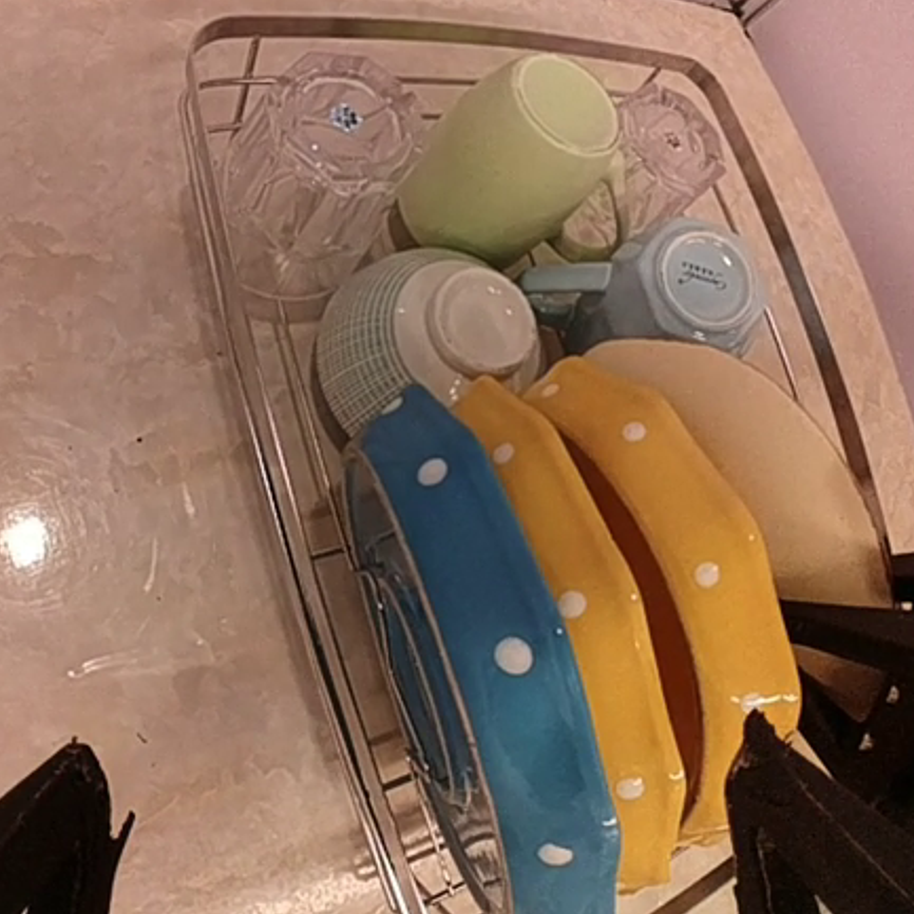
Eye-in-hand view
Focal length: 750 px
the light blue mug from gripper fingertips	261 millimetres
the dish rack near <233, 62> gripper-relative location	70 millimetres left, 96 millimetres up and 245 millimetres forward
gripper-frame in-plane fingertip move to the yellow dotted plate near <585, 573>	42 millimetres right and 23 millimetres down
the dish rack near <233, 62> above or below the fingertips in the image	above
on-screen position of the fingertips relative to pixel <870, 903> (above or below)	above
